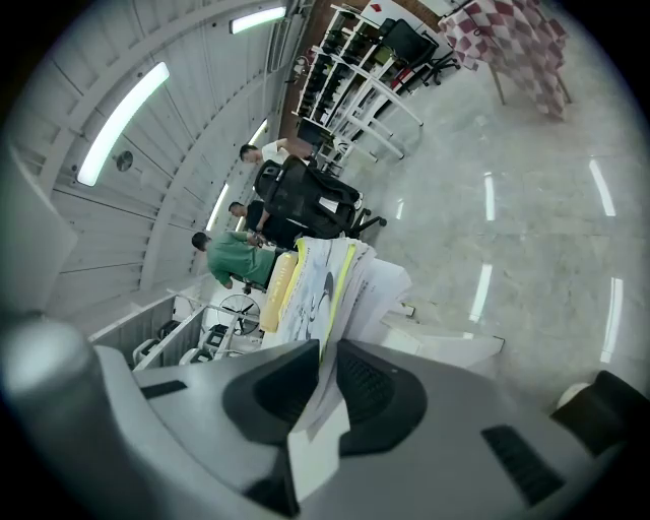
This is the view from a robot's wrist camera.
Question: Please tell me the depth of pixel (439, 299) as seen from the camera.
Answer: Its depth is about 718 millimetres.

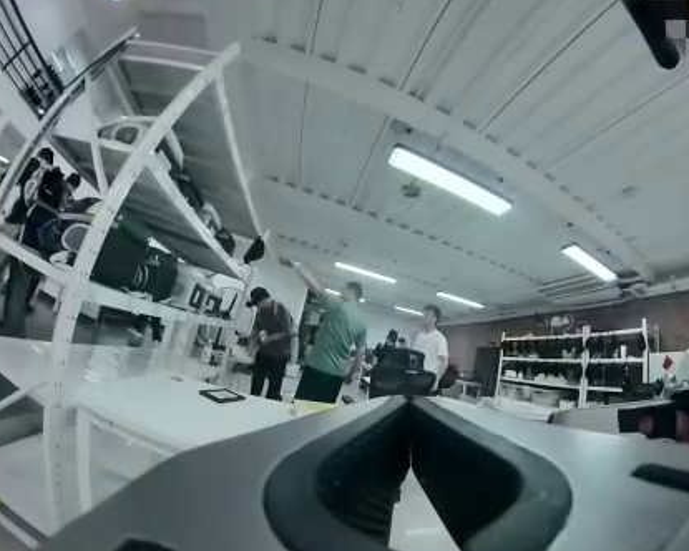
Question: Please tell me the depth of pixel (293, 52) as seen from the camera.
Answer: Its depth is about 1529 millimetres.

